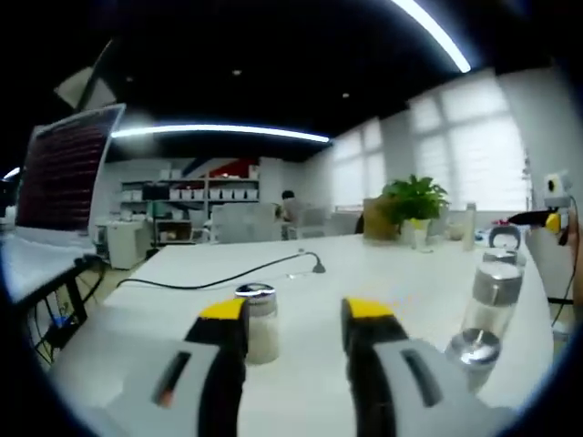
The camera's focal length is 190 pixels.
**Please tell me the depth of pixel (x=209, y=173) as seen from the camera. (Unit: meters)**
4.76

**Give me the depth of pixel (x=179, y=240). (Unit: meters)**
4.19

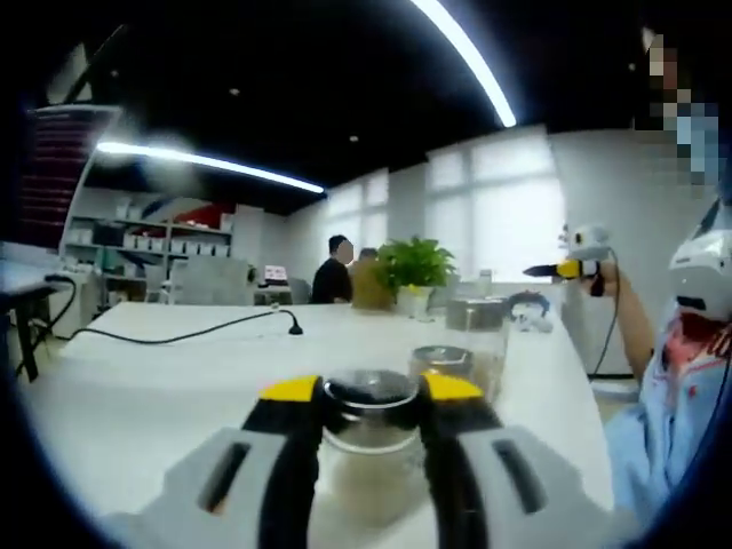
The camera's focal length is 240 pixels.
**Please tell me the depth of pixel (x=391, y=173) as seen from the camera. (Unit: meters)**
3.43

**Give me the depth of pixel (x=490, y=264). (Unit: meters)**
2.38

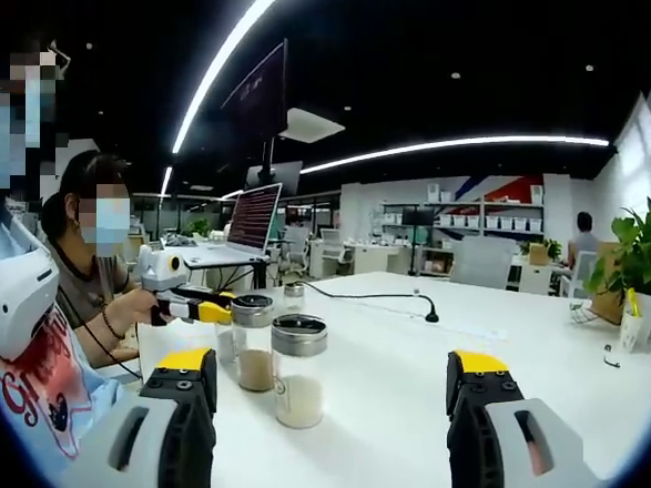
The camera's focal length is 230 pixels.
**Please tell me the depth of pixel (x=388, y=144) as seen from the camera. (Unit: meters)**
4.12

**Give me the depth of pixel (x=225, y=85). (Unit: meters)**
2.24

